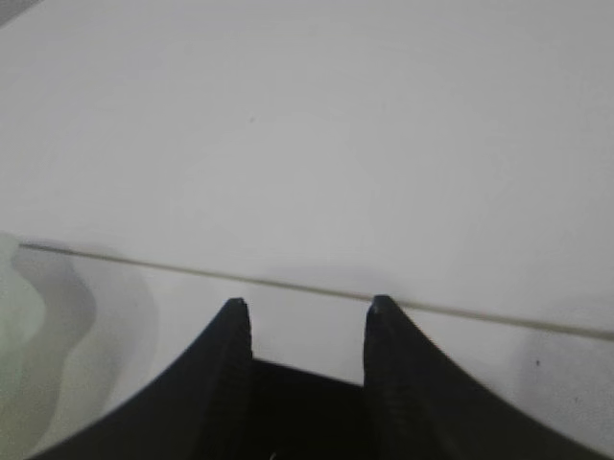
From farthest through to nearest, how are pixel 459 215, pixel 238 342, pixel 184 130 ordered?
pixel 184 130
pixel 459 215
pixel 238 342

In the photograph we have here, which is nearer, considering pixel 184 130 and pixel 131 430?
pixel 131 430

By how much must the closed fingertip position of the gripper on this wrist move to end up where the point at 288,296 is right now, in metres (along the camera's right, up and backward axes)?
(-0.011, -0.025, -0.158)

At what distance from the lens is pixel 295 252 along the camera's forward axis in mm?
303

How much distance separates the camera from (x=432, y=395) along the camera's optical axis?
7.5cm

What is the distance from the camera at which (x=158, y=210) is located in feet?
1.180

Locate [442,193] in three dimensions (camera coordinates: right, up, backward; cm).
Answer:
(8.9, 1.2, -31.4)

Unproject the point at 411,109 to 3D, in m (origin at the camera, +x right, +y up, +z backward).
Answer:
(0.084, 0.084, -0.387)

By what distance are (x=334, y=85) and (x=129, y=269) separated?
24.2cm

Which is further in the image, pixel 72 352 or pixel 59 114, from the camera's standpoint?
pixel 59 114

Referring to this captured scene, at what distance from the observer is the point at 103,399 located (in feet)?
0.844

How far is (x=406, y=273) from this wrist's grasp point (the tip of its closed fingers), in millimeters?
164

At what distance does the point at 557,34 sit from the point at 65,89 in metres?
0.515

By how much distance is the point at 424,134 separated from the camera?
36.1 cm

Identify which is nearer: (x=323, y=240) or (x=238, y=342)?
(x=238, y=342)

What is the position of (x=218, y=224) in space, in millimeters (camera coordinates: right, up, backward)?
(-65, -9, -336)

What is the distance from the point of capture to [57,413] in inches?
10.11

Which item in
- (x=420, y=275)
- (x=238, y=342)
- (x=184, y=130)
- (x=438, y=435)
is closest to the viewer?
(x=438, y=435)

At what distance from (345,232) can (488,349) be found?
11.2 cm

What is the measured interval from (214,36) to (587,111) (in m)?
0.407

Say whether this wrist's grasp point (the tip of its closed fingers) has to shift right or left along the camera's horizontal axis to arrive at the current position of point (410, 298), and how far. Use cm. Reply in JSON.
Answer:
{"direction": "right", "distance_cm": 5.8}

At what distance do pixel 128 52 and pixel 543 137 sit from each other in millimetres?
482

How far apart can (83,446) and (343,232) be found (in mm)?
251

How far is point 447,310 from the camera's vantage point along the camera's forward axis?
0.828ft

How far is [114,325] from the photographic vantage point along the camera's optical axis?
0.292 meters

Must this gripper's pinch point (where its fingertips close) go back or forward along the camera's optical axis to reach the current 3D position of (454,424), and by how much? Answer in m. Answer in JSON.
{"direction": "back", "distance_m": 0.054}

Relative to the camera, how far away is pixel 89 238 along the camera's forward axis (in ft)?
1.159
